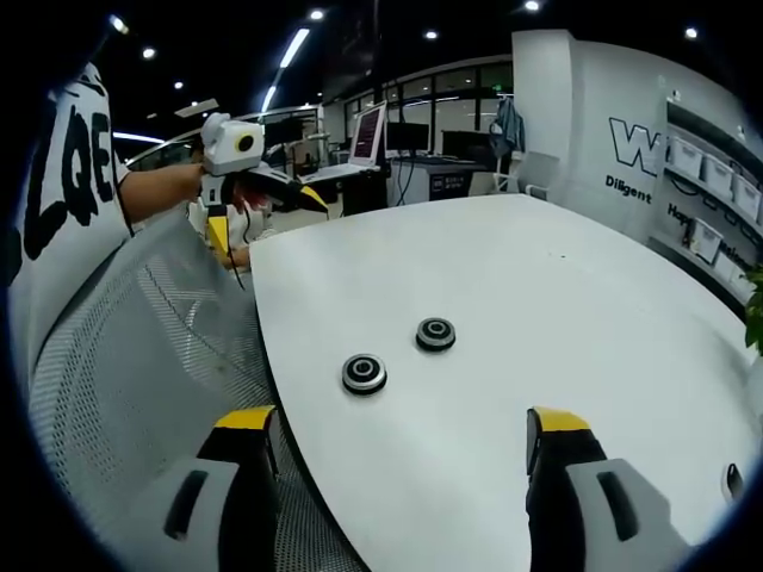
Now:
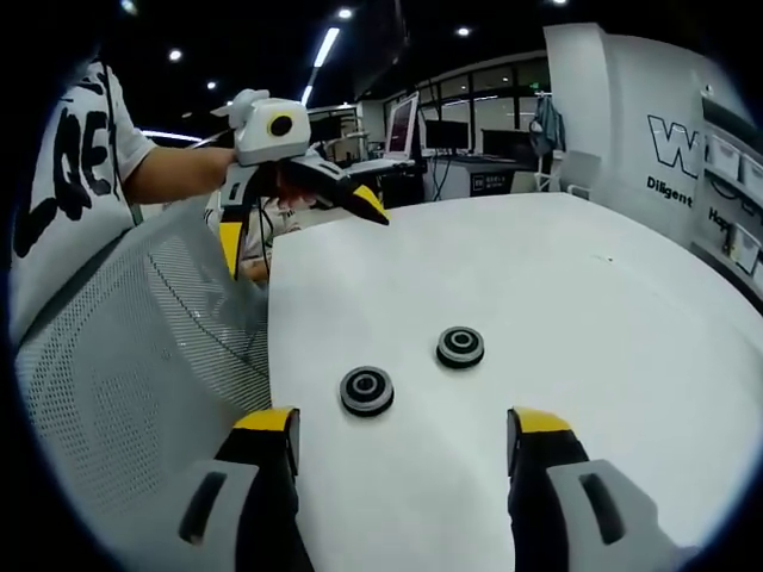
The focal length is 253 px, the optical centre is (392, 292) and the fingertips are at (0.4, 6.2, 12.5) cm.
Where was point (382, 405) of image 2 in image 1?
[378, 384]
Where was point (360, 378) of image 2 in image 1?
[358, 363]
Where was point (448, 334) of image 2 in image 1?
[425, 324]
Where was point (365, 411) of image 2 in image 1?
[365, 389]
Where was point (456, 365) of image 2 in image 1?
[432, 348]
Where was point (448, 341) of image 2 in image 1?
[425, 329]
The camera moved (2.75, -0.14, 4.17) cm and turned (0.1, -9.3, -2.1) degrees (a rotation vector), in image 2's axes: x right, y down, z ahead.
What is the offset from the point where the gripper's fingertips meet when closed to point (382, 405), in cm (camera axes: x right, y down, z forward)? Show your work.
Match in image 1: (378, 384)
Lens distortion: small
Corrected for the turn = (378, 384) rotated by (-0.1, 9.3, 2.1) degrees = (416, 385)
Shift in x = 416 - 382 = 34 px
Pixels from centre = 416 - 392 = 24 px
Depth = (focal length · move right - pixels from centre · move ahead) / shift = (253 · 2.75 - 24 · 4.17) / 34 = (695.75 - 100.08) / 34 = 595.67 / 34 = 17.5 cm
Right of the camera ≈ -0.8 cm
Down from the camera ≈ 8.4 cm
From the fingertips = (right, down, depth) - fingertips = (-0.8, 8.4, 17.5) - (0.4, 6.2, 12.5) = (-1.2, 2.2, 5.0) cm
Is that point where the fingertips would close? no
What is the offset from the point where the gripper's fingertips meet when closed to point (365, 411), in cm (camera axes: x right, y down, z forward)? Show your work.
Match in image 1: (365, 389)
Lens distortion: small
Corrected for the turn = (365, 389) rotated by (-0.1, 9.3, 2.1) degrees = (403, 389)
Shift in x = 403 - 365 = 38 px
Pixels from centre = 403 - 392 = 11 px
Depth = (focal length · move right - pixels from centre · move ahead) / shift = (253 · 2.75 - 11 · 4.17) / 38 = (695.75 - 45.87) / 38 = 649.88 / 38 = 17.1 cm
Right of the camera ≈ -2.0 cm
Down from the camera ≈ 8.7 cm
From the fingertips = (right, down, depth) - fingertips = (-2.0, 8.7, 17.1) - (0.4, 6.2, 12.5) = (-2.4, 2.5, 4.6) cm
Is that point where the fingertips would close? no
